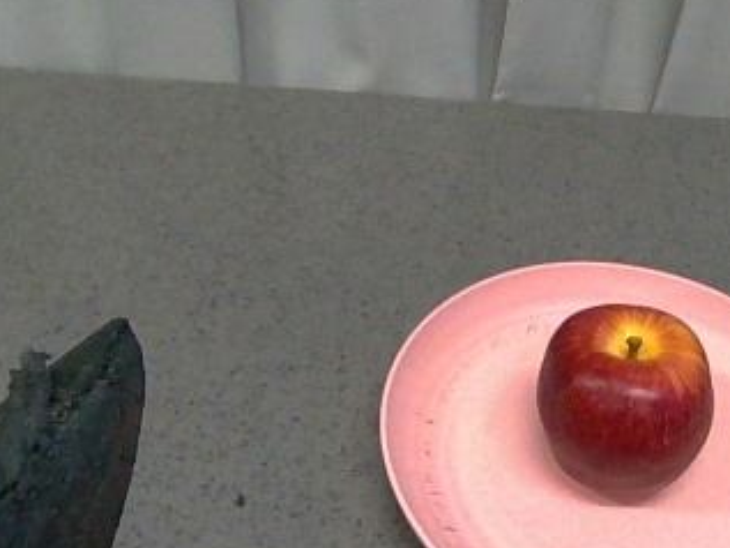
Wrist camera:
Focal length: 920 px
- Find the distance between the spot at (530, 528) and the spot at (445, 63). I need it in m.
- 0.40 metres.
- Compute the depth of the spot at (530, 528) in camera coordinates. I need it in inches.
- 16 inches.
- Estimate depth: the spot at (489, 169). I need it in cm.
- 64 centimetres.
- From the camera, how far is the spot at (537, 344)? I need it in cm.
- 49 centimetres.
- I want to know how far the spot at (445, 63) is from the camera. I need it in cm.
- 70 centimetres.
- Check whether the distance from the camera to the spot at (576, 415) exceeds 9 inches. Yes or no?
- Yes.
